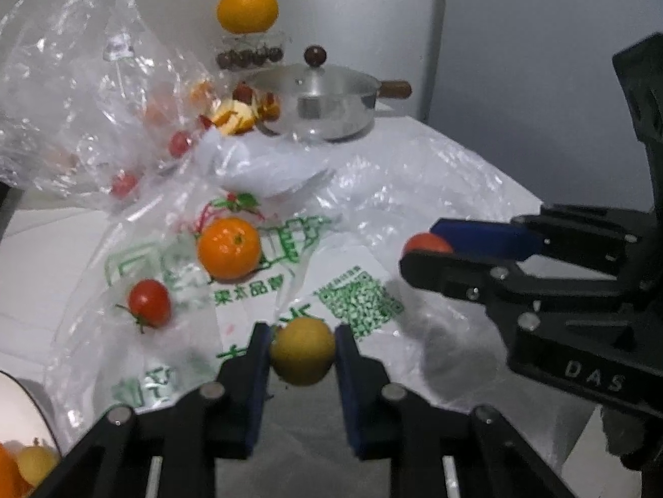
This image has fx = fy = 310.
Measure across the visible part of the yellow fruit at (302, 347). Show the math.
True size ≈ 2.7 cm
Endpoints: (302, 316), (302, 387)
Apparent size = 387 - 316 = 71 px
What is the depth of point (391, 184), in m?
0.22
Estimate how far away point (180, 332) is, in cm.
17.1
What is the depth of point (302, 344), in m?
0.11
